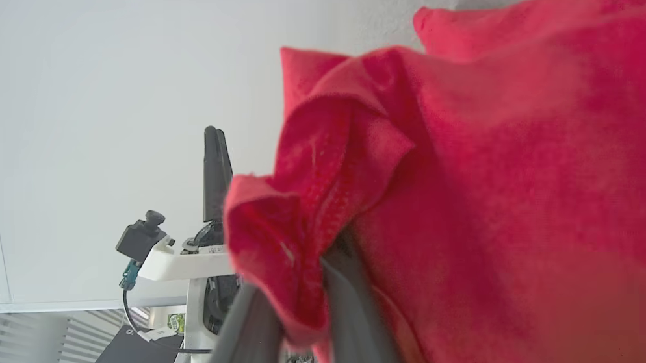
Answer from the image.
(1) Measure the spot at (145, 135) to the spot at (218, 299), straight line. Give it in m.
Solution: Somewhere around 0.467 m.
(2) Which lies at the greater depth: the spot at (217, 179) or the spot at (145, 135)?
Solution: The farther one is the spot at (145, 135).
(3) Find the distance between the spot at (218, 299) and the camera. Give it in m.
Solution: The spot at (218, 299) sits about 0.287 m away.
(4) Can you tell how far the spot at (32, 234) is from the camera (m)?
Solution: About 0.655 m from the camera.
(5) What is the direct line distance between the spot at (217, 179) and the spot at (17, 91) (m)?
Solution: approx 0.598 m
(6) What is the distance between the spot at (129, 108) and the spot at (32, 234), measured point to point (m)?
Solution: Roughly 0.387 m in a straight line.
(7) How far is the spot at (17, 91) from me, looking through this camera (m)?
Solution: 0.566 m or so.
